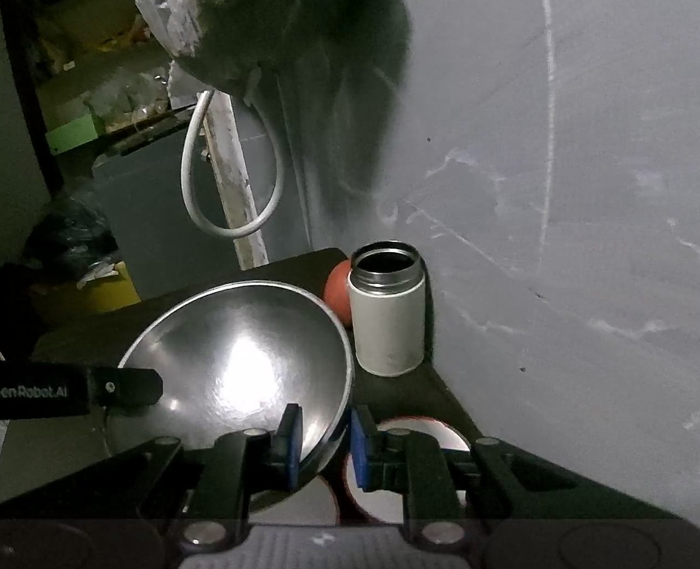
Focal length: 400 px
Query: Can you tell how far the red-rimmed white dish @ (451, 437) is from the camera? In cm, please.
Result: ~25.9 cm
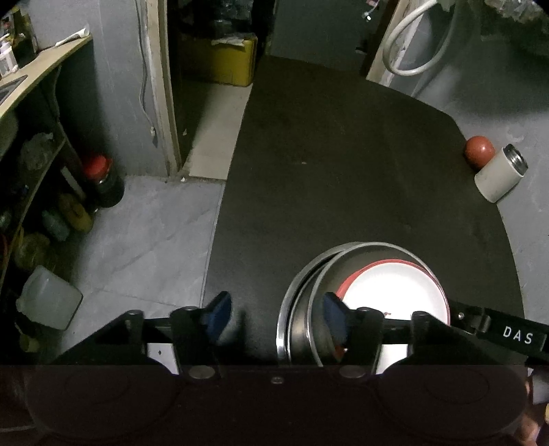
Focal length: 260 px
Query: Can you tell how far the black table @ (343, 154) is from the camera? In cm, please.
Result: ~32.2 cm
